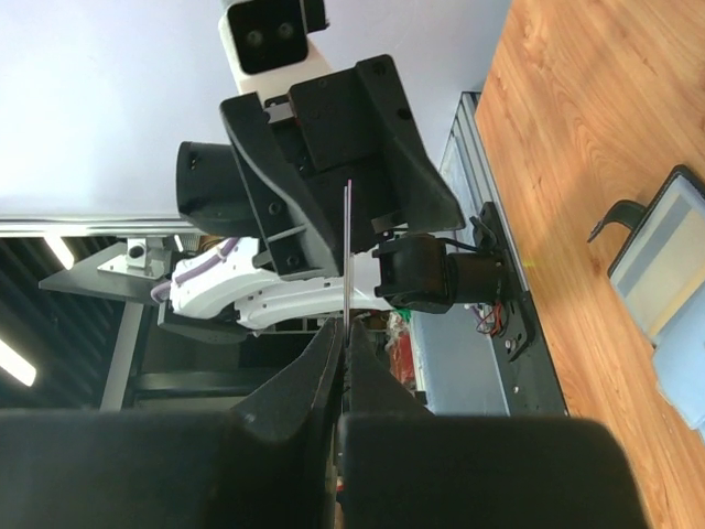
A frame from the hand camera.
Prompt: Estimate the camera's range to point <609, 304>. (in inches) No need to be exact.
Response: Approximately 15 in.

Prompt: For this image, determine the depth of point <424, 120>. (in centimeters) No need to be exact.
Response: Approximately 76 cm.

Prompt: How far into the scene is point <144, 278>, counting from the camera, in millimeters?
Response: Approximately 901 mm.

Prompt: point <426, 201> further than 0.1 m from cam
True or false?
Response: True.

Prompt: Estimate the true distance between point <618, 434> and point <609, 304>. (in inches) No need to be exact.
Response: Approximately 4 in.

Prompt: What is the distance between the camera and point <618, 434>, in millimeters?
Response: Approximately 363 mm.

